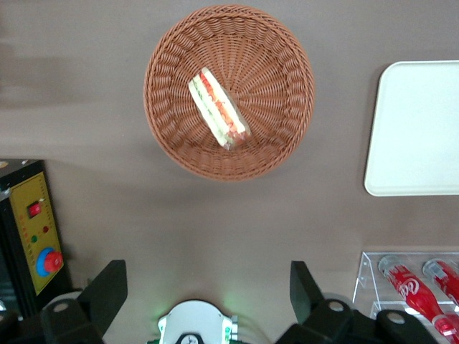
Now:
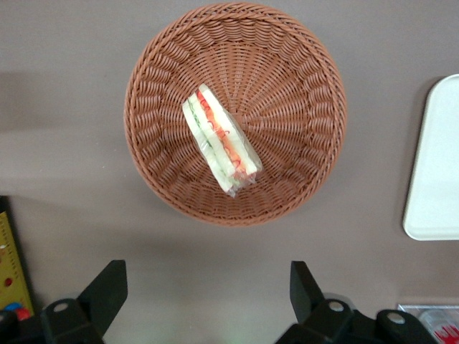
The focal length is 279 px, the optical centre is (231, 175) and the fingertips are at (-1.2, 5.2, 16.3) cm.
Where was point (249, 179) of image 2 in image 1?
[240, 136]
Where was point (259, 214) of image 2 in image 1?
[248, 171]
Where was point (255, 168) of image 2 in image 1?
[244, 129]
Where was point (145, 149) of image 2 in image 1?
[159, 118]
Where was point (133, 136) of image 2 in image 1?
[150, 107]
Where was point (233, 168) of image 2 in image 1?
[228, 128]
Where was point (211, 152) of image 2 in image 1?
[211, 117]
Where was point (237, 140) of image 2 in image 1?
[231, 108]
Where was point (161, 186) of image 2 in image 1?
[171, 148]
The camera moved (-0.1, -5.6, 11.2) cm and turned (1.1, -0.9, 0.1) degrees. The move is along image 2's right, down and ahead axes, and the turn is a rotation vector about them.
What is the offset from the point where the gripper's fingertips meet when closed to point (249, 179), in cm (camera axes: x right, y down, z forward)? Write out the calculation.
Match in image 1: (240, 136)
Lens distortion: small
With the camera's turn undone = (240, 136) rotated by (-1.1, 0.9, -0.1) degrees = (244, 141)
Parallax in y = 141 - 179 = -38 px
Pixels from centre = 141 - 175 = -34 px
Depth = (focal length × move down - pixels from centre × move ahead) / parallax = (279 × (-5.6) - (-34) × 11.2) / (-38) = (-1562.4 - (-380.8)) / (-38) = -1181.6 / (-38) = 31.1 cm
Right of the camera = (x - centre x) × depth / focal length = (249 - 231) × 31.1 / 279 = 2.0 cm
Down from the camera = (y - centre y) × depth / focal length = (179 - 175) × 31.1 / 279 = 0.4 cm
From the fingertips = (right, down, depth) - fingertips = (2.0, 0.4, 31.1) - (-1.2, 5.2, 16.3) = (3.2, -4.8, 14.8) cm
Between the fingers? no
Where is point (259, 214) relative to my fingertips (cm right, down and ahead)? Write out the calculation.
Match in image 1: (248, 171)
Lens distortion: small
With the camera's turn undone = (248, 171) rotated by (-1.1, 0.9, -0.1) degrees = (252, 176)
Parallax in y = 176 - 214 = -38 px
Pixels from centre = 176 - 175 = 1 px
Depth = (focal length × move down - pixels from centre × move ahead) / parallax = (279 × (-5.6) - 1 × 11.2) / (-38) = (-1562.4 - 11.2) / (-38) = -1573.6 / (-38) = 41.4 cm
Right of the camera = (x - centre x) × depth / focal length = (259 - 231) × 41.4 / 279 = 4.2 cm
Down from the camera = (y - centre y) × depth / focal length = (214 - 175) × 41.4 / 279 = 5.8 cm
From the fingertips = (right, down, depth) - fingertips = (4.2, 5.8, 41.4) - (-1.2, 5.2, 16.3) = (5.4, 0.6, 25.1) cm
Between the fingers? no
